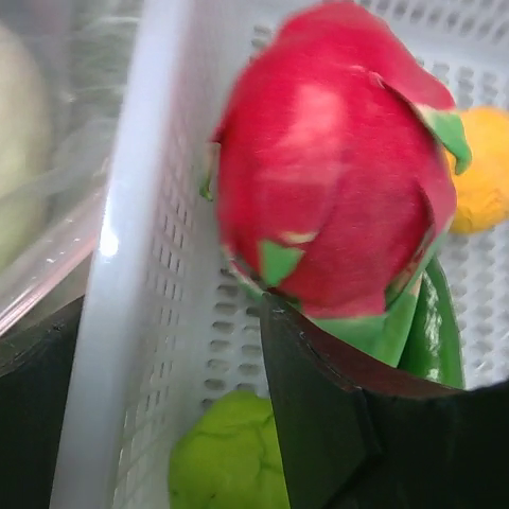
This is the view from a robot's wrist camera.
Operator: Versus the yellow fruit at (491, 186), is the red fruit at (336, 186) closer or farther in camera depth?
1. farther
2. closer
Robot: 2. closer
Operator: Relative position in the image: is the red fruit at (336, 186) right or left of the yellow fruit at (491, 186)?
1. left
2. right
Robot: 1. left
